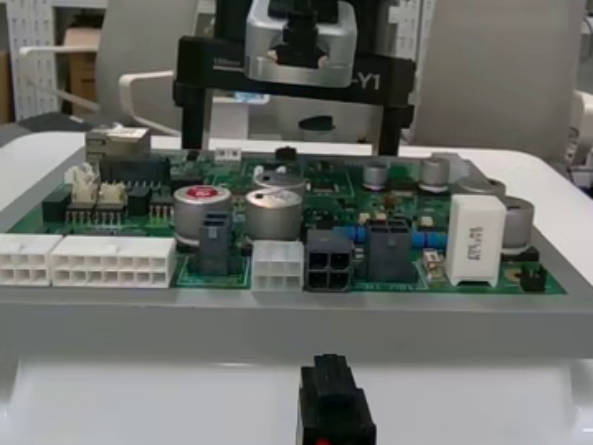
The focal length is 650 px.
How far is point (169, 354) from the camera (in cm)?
17.4
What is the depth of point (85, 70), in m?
2.05
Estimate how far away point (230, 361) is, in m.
0.18
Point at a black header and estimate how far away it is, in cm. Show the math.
Location: (331, 268)
Edge pixels: (304, 259), (352, 259)
Apparent span = 352 - 304 = 48 px
Real span ≈ 1.4 cm
Distance = focal length * real span / apparent span = 650 * 1.4 / 48 = 19.0 cm
